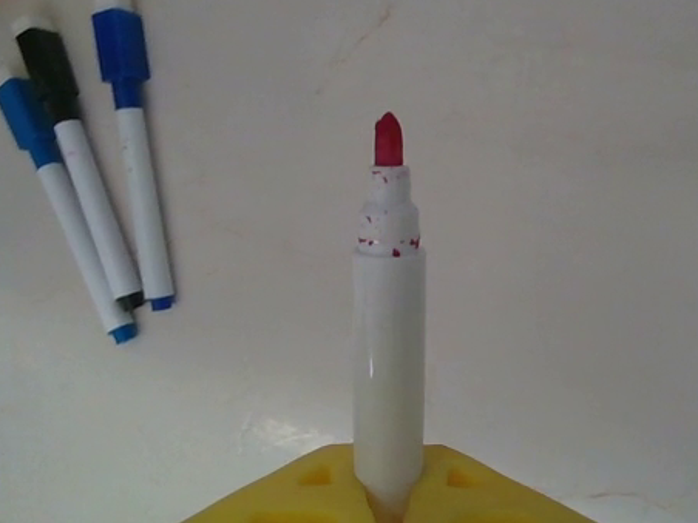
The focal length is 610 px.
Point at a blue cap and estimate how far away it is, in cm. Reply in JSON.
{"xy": [22, 110], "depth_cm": 22.3}
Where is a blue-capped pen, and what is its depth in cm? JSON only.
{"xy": [118, 25], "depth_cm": 20.2}
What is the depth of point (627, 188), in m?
0.163
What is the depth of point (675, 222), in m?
0.160
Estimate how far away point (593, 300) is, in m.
0.170
